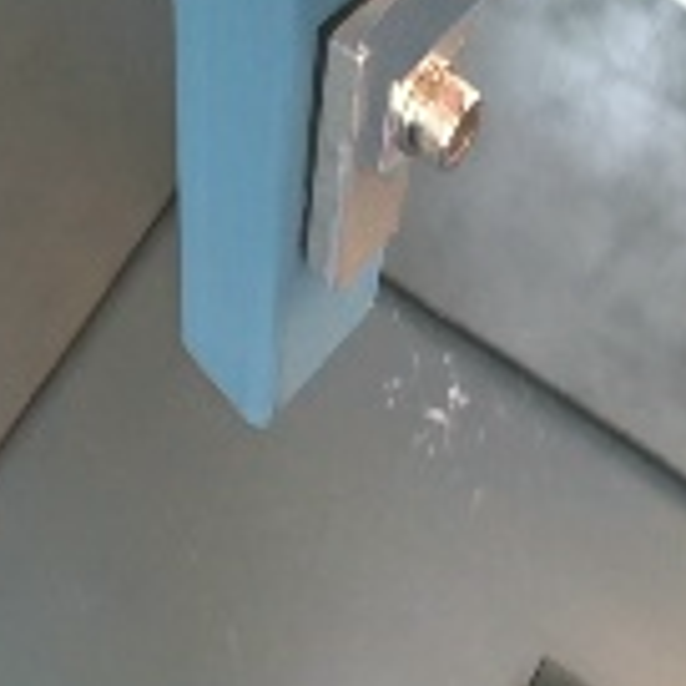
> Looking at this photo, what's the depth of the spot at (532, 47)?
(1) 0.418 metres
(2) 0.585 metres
1
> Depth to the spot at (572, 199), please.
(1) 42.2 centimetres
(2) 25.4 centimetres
1
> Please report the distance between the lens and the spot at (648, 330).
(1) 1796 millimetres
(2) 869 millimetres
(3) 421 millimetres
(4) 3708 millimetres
3
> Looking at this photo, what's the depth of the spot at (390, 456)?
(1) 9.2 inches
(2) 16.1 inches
2
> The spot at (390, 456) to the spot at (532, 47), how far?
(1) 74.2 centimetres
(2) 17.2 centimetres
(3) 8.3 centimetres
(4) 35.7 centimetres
2
